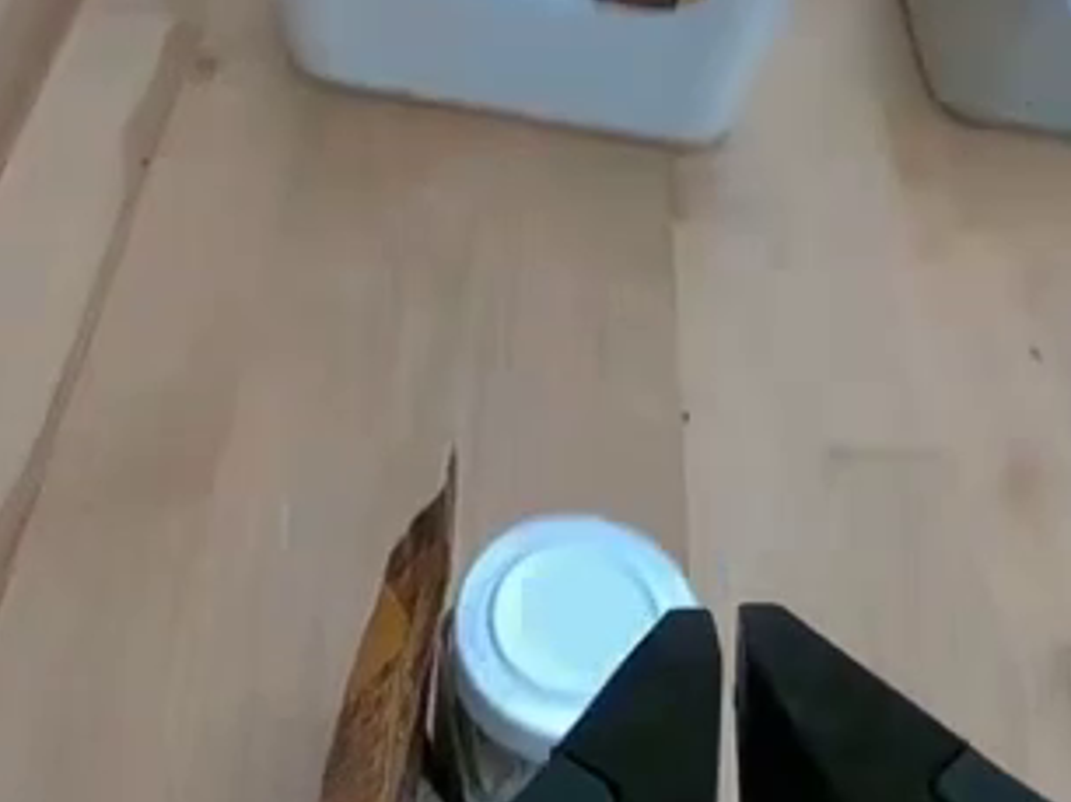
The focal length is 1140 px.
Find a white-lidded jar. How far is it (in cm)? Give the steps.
Position in the image: (572, 590)
Opposite edges: (448, 723), (632, 531)
Span in the image = √((632 − 448)² + (723 − 531)²) = 266 px
True span ≈ 4.8 cm
Depth = focal length × true span / span in the image = 1140 × 4.8 / 266 = 20.6 cm
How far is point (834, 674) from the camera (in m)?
0.088
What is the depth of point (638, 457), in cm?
35.8
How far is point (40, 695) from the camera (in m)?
0.285
